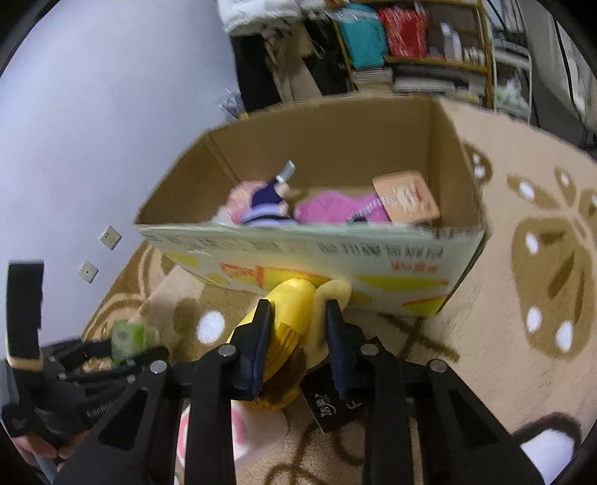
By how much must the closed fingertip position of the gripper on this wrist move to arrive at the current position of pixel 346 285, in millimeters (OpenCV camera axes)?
(27, -14, 3)

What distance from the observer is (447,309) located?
0.149 metres

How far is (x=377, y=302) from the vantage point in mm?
149

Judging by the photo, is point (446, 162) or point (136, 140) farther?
point (136, 140)

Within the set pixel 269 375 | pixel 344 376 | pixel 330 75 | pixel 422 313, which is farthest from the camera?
pixel 330 75

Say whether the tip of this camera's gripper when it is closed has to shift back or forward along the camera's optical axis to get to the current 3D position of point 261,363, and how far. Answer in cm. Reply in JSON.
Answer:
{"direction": "back", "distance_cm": 5.1}

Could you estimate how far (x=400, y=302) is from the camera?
0.460ft

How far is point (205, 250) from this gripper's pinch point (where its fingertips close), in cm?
7.5

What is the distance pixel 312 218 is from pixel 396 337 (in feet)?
0.395

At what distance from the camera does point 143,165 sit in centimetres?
84.6

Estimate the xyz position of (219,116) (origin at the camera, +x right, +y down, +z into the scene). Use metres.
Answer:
(-0.417, -0.700, 1.041)

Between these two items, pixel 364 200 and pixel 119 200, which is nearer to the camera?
pixel 364 200

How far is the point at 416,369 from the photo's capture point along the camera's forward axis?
0.068 m

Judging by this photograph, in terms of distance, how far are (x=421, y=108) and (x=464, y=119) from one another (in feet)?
0.844

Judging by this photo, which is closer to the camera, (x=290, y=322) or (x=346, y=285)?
(x=290, y=322)

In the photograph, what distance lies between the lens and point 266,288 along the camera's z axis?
0.609 ft

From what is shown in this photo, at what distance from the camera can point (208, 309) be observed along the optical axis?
22.1cm

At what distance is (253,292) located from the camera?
0.208 meters

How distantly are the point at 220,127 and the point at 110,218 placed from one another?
3.155 ft

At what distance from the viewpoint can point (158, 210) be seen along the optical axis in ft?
0.617

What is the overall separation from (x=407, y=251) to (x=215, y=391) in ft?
0.289

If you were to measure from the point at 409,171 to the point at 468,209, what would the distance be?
0.436 ft

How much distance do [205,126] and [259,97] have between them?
1.075ft

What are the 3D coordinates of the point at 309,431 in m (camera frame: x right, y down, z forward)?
(0.009, 0.135, 0.129)

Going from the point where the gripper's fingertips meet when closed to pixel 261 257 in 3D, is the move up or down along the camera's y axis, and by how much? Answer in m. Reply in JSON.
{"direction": "up", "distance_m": 0.031}

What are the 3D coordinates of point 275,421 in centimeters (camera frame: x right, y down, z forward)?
(-1.5, 11.7, 12.3)

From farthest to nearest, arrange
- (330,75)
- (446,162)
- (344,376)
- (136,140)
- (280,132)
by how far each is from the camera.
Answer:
(330,75) → (136,140) → (280,132) → (446,162) → (344,376)
